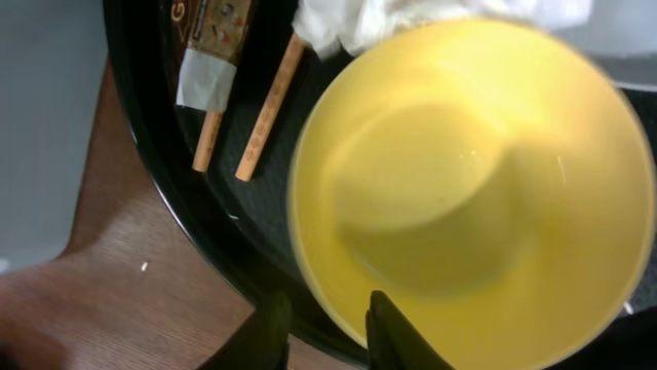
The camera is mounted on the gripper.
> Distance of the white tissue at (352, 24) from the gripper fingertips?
~98mm.
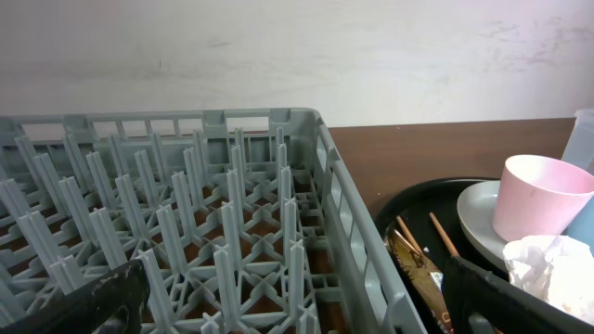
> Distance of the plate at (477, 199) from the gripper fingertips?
~374mm.
